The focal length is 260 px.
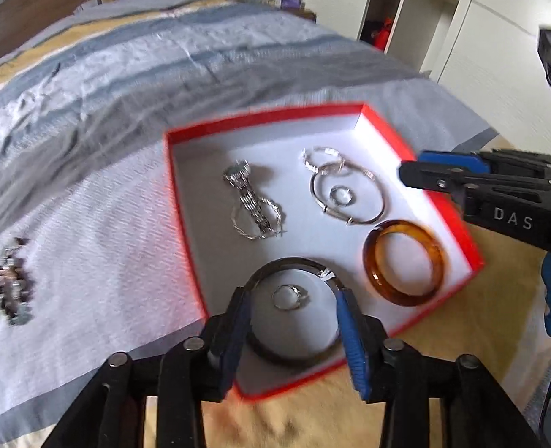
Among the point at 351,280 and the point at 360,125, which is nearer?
the point at 351,280

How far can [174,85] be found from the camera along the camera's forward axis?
12.86 inches

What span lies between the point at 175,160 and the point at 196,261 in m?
0.10

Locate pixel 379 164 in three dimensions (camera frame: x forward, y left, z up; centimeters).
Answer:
(25.3, -10.8, 6.3)

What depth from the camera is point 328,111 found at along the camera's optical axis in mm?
245

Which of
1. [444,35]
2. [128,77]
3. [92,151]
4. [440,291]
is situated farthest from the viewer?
[444,35]

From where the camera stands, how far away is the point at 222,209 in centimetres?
20.4

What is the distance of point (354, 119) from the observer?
264mm

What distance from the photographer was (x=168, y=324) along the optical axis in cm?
15.2

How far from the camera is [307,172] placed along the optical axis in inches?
9.24

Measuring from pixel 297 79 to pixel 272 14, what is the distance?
0.61 meters

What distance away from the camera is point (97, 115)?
284 mm

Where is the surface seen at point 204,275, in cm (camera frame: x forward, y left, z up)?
(17.5, 5.0, -3.6)

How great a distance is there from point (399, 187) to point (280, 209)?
0.409 ft

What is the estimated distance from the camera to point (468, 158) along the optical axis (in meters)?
0.14

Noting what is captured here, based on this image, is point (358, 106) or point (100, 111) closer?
point (358, 106)

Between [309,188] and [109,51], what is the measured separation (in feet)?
2.21

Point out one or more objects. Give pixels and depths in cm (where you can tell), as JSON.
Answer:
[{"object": "red box", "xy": [294, 235], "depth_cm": 20.0}, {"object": "dark bangle", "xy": [287, 356]}]
